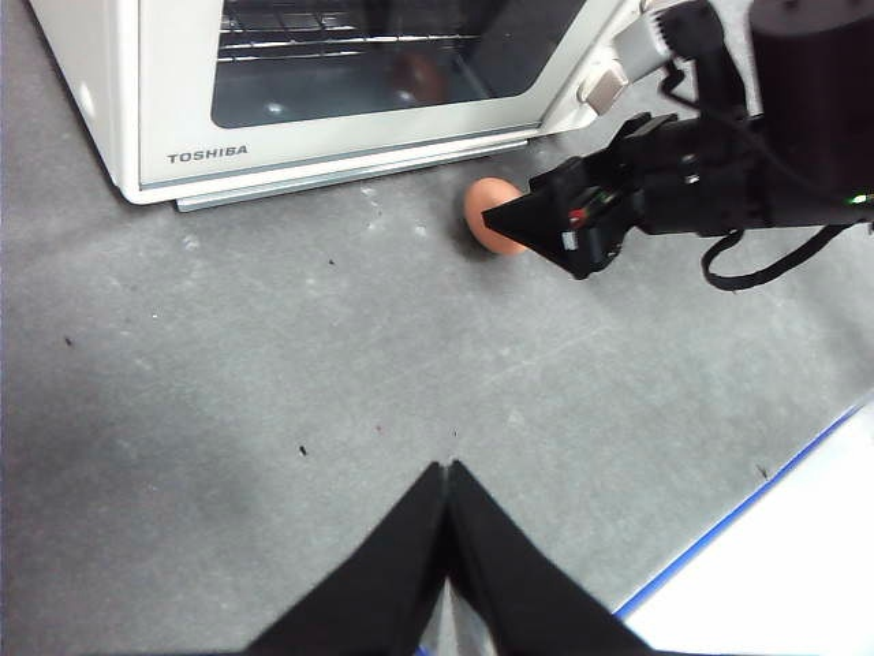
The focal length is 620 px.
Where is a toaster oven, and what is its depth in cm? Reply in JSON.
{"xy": [213, 101], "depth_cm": 28.9}
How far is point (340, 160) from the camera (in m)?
0.38
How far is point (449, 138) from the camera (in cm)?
43.0
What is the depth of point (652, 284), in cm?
49.4
